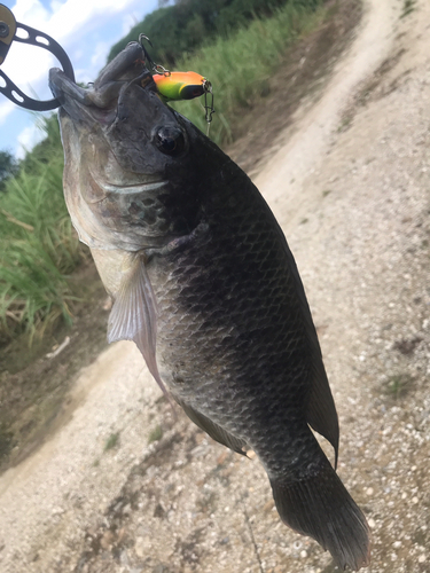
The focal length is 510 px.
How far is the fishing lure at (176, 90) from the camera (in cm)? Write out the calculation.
Edges: (140, 34), (208, 135)
True size ≈ 6.3 cm
Size in the image = √((208 - 140)² + (135 - 34)²) = 122 px
Distance = focal length × true size / size in the image = 510 × 6.3 / 122 = 26.3 cm
